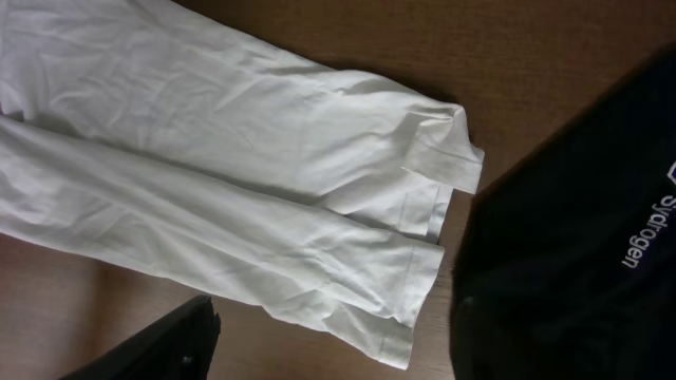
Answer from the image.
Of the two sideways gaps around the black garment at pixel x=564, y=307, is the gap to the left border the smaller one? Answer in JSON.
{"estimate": "no"}
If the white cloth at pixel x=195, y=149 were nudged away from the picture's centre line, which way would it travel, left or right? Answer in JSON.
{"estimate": "left"}
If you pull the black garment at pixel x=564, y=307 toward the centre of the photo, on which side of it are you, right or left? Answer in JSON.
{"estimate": "left"}
